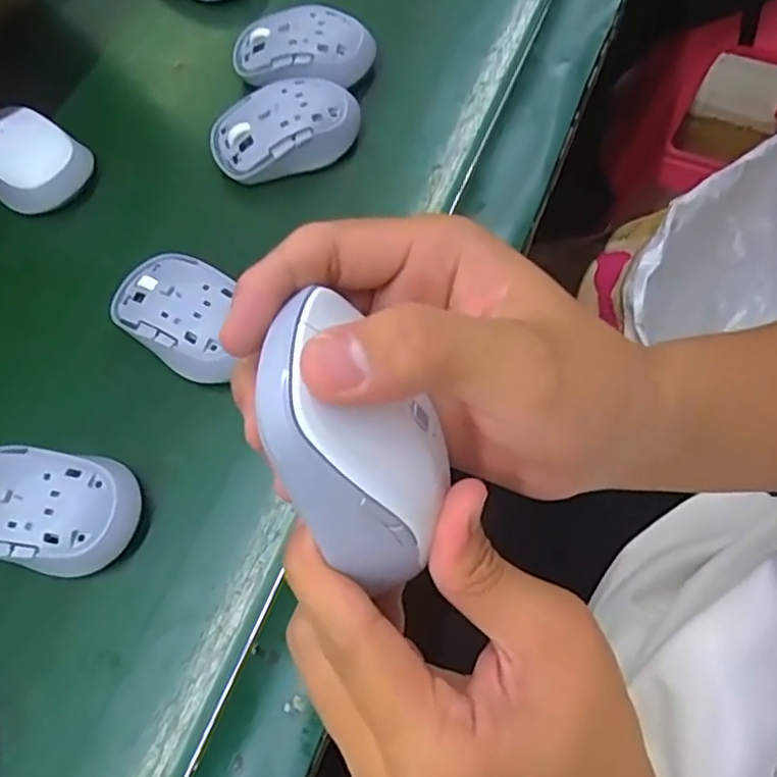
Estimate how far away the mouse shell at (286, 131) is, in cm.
44.5
